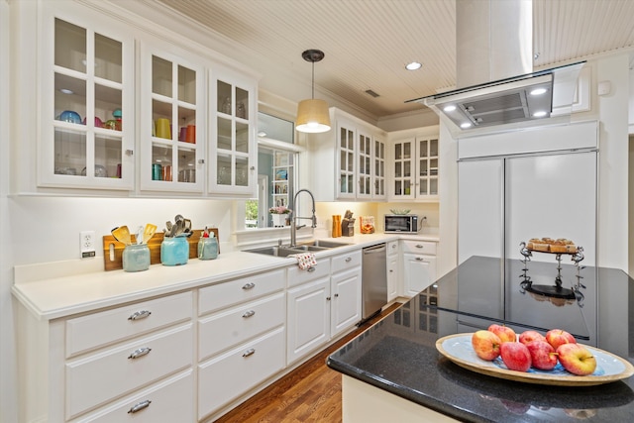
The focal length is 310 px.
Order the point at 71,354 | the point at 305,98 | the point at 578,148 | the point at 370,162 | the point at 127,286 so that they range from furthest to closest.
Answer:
the point at 370,162
the point at 305,98
the point at 578,148
the point at 127,286
the point at 71,354

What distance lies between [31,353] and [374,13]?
9.71ft

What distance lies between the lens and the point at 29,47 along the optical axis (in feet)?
4.74

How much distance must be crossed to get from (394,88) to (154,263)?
3209 mm

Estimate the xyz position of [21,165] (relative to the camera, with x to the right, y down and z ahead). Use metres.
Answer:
(-1.38, -0.21, 1.46)

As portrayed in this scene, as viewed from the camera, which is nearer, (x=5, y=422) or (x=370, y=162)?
(x=5, y=422)

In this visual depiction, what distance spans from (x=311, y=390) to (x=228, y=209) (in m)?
1.53

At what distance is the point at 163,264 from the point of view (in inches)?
81.2

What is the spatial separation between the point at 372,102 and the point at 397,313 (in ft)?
11.8

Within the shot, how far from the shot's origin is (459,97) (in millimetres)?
1372

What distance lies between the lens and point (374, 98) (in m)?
4.14

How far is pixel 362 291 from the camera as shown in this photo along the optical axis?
327cm

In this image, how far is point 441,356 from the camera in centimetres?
92

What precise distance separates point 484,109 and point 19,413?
2844 mm

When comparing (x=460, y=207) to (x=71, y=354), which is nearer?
(x=71, y=354)

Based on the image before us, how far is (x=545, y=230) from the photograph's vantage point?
9.36ft

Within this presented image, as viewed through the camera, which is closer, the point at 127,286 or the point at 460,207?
the point at 127,286

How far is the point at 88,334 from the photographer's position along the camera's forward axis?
134cm

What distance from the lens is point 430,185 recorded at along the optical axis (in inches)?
168

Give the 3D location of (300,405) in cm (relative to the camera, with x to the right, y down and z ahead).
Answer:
(-11, 128, 206)

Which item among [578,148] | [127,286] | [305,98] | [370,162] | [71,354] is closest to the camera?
[71,354]

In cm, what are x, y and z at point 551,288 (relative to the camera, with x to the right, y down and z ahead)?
(123, 41, 164)

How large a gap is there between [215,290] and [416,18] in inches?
94.8
